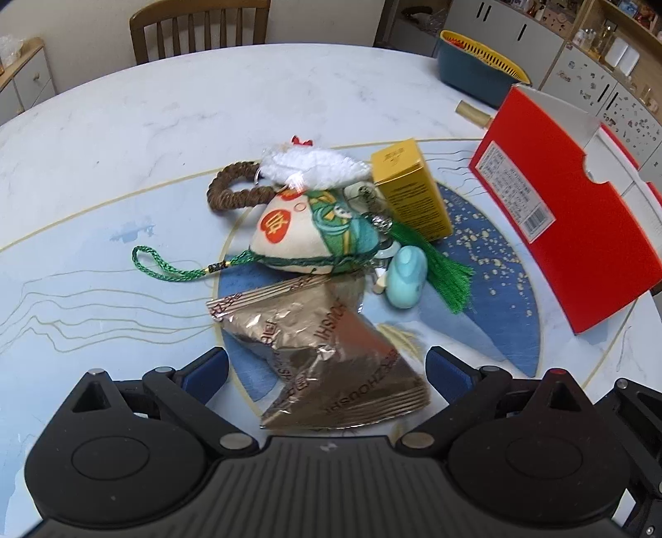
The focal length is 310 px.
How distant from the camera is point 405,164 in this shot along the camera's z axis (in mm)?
168

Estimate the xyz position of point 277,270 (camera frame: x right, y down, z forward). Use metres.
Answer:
(-0.032, -0.003, 0.196)

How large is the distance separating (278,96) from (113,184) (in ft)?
0.67

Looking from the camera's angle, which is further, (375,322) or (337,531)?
(375,322)

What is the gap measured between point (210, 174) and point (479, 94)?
44.0cm

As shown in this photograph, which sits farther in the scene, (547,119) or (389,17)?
(389,17)

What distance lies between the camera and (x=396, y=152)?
0.18m

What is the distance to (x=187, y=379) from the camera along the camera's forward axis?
10.0cm

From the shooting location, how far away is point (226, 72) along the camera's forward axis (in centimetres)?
32.8

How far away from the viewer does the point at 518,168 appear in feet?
0.78

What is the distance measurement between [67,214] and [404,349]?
0.934ft

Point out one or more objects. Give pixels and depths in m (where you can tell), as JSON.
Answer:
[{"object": "yellow box", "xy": [409, 188], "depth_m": 0.176}, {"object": "red open box", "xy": [575, 215], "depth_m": 0.193}, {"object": "wooden chair", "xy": [208, 30], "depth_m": 0.739}, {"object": "cloth sachet", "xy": [306, 231], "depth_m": 0.163}, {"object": "brown braided cord", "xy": [235, 190]}, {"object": "brown foil packet", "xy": [331, 355], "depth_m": 0.124}]

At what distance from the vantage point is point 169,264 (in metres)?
0.18

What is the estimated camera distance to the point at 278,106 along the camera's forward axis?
0.971 feet

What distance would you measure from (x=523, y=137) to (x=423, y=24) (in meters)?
2.82

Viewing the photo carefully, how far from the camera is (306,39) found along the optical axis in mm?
968

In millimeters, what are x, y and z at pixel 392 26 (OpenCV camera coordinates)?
(630, -2458, 2268)

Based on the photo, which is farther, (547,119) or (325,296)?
(547,119)
